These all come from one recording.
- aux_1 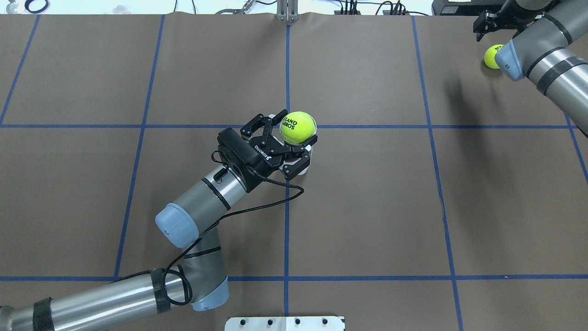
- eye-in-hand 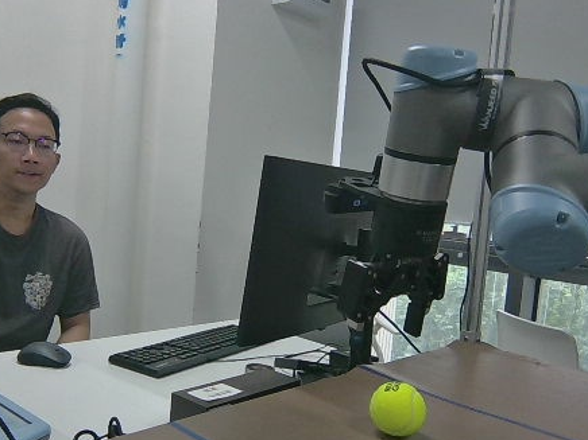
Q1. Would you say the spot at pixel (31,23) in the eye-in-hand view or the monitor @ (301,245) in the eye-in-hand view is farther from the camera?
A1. I'd go with the spot at pixel (31,23) in the eye-in-hand view.

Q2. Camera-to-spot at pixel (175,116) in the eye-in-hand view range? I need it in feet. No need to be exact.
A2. About 8 feet from the camera.

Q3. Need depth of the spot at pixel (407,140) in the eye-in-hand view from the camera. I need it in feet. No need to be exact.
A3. The depth is 2 feet.

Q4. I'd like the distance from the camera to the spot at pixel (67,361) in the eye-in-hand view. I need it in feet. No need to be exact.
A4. Looks like 4 feet.

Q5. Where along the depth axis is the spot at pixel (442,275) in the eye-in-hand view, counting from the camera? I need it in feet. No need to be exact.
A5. I'd estimate 2 feet.

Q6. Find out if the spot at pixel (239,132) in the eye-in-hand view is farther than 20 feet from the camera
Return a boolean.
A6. false

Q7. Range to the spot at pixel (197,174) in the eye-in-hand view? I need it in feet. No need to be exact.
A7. It's 8 feet away.

